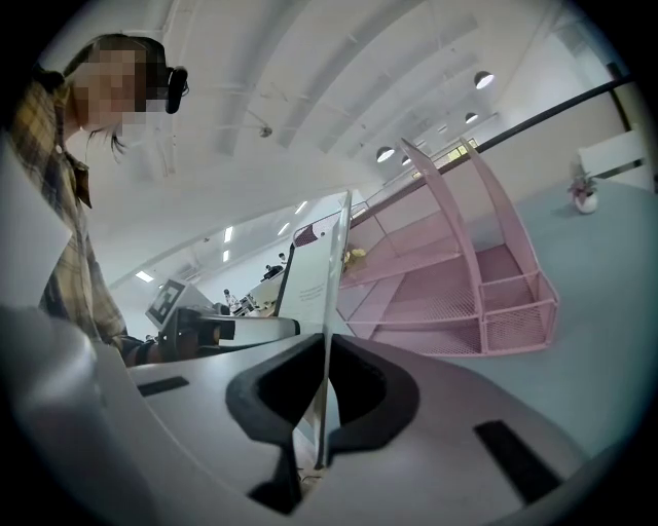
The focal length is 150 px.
I wonder if the notebook @ (314, 278) is further away from the camera than the spot at pixel (253, 168). (yes/no)
Answer: No
I'd like the distance from the camera to the spot at pixel (316, 174). Tell me briefly.
Answer: Somewhere near 3.7 meters.
Can you tell me whether the spot at pixel (243, 150) or the spot at pixel (303, 148) is closer to the camera? Tell me briefly.
Answer: The spot at pixel (243, 150), by the look of it.
Which is at a greater distance from the camera, the spot at pixel (244, 162) or the spot at pixel (217, 139)? Tell me briefly.
Answer: The spot at pixel (244, 162) is the farther one.
Under 0.24 meters from the camera, the spot at pixel (245, 328)? (yes/no)
Answer: Yes
